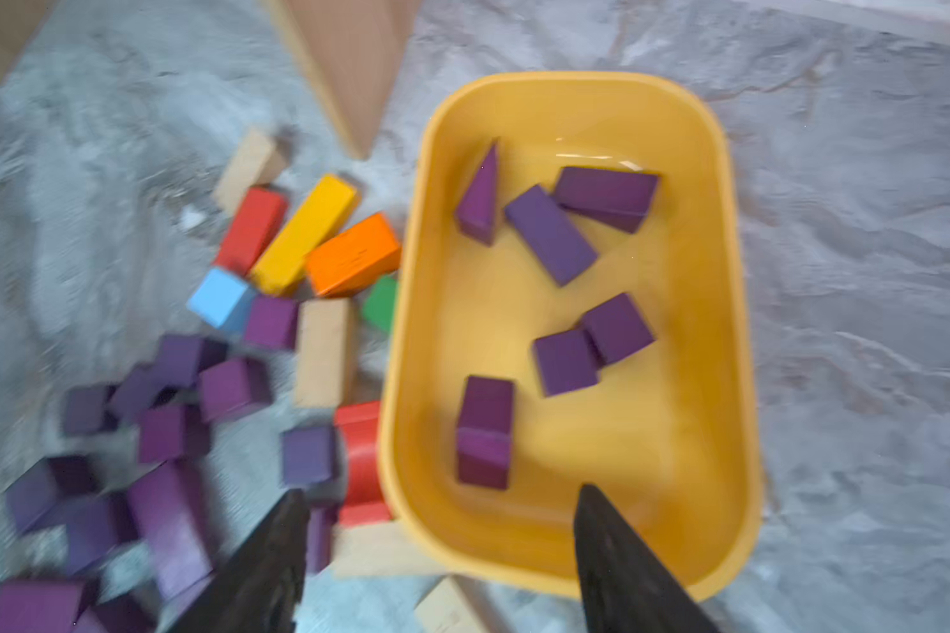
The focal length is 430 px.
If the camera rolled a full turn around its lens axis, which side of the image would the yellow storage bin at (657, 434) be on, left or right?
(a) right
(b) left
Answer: a
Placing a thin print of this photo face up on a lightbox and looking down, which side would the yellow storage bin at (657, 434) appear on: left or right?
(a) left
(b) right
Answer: b
